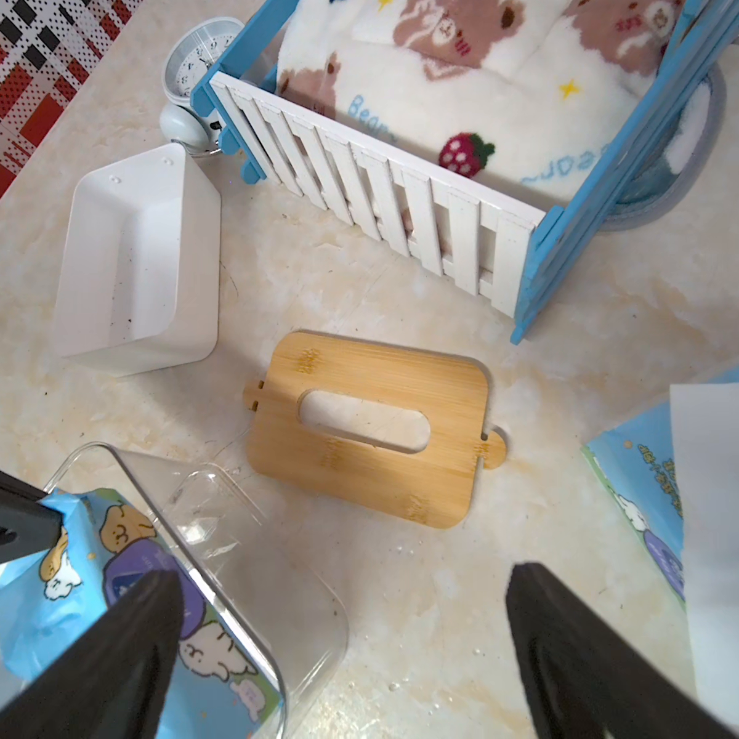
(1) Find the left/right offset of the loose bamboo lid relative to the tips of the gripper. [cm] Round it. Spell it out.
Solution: right by two centimetres
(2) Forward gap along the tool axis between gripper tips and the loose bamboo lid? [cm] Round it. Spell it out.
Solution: twenty centimetres
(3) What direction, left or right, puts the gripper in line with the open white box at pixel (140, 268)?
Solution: left
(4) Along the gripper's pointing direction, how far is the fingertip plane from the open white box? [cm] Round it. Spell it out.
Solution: thirty-six centimetres
